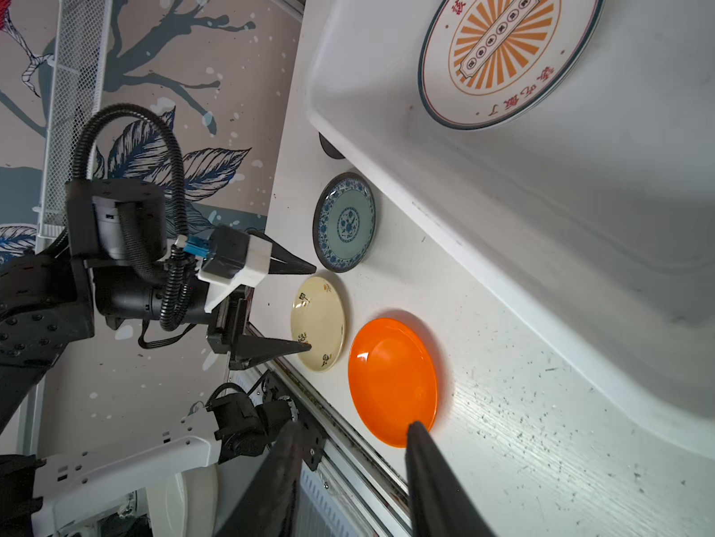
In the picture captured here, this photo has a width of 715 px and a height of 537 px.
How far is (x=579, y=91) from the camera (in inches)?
10.82

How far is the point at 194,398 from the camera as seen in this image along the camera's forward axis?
77.5 centimetres

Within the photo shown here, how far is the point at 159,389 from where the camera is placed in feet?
2.336

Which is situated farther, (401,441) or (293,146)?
(293,146)

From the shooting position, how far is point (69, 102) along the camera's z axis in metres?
0.465

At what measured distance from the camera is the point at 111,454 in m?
0.379

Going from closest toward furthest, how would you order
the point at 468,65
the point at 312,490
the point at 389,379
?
the point at 468,65, the point at 389,379, the point at 312,490

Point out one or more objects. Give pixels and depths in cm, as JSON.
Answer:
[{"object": "orange sunburst", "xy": [508, 61], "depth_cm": 30.6}]

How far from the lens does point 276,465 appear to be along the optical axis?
7.5cm

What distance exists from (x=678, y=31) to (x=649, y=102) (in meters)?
0.049

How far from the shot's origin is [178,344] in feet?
2.339

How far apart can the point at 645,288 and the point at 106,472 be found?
58.2 centimetres

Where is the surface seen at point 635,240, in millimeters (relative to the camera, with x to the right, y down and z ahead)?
(222, -21, 244)

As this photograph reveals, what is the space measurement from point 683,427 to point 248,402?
1.697 ft

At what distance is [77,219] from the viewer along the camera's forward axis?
0.783ft

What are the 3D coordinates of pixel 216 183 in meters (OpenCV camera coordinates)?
(-0.318, -0.181, 0.675)

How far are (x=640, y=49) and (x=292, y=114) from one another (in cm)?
56.2

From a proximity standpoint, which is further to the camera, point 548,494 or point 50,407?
point 50,407
